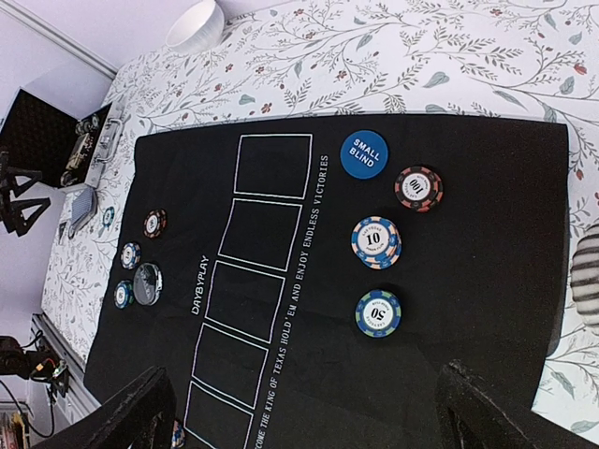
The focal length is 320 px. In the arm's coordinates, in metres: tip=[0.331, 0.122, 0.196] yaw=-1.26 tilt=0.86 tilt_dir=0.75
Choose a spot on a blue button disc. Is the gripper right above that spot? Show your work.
Blue button disc: at (363, 154)
Where the gripper would land: (402, 343)
Error right in the picture ≈ -0.018 m
Error up in the picture ≈ 0.179 m
Picture right, in the arm's axes = (cos(yaw), sin(yaw)) = (cos(-1.26), sin(-1.26)) = (0.306, -0.952)
Picture up, in the arm's axes = (-sin(yaw), cos(yaw)) = (0.952, 0.306)
Move = error right × picture right + error up × picture up = -0.018 × (0.306, -0.952) + 0.179 × (0.952, 0.306) = (0.165, 0.072) m
New position = tip + move = (0.331, 0.122) + (0.165, 0.072) = (0.496, 0.194) m
Length of the move = √(0.165² + 0.072²) = 0.180 m
Lined up (within 0.02 m)? 0.180 ≥ 0.02, so no
